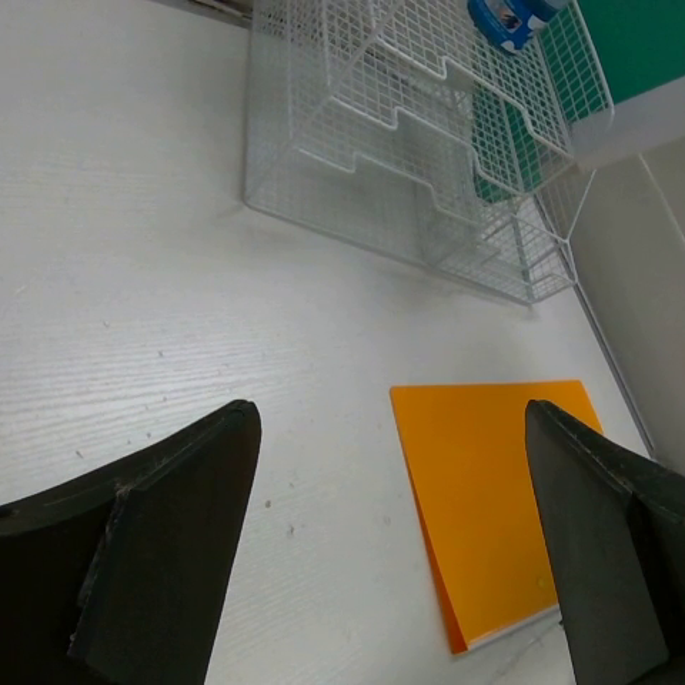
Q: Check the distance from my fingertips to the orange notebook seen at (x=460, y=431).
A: around 16.8 in
